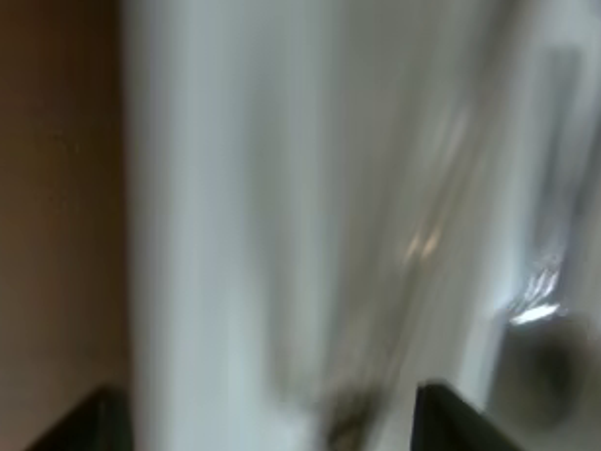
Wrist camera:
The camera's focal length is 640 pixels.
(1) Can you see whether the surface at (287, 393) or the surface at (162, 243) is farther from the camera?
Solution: surface at (287, 393)
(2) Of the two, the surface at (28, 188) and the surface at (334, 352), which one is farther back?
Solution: surface at (334, 352)
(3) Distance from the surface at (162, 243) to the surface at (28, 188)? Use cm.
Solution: 4.6
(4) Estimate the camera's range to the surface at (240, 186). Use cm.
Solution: 21.0
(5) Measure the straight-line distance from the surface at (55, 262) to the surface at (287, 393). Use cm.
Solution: 10.0
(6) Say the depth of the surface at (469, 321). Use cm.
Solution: 23.8
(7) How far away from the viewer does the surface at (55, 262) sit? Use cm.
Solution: 21.0
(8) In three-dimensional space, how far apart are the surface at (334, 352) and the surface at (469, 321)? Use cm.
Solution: 5.1
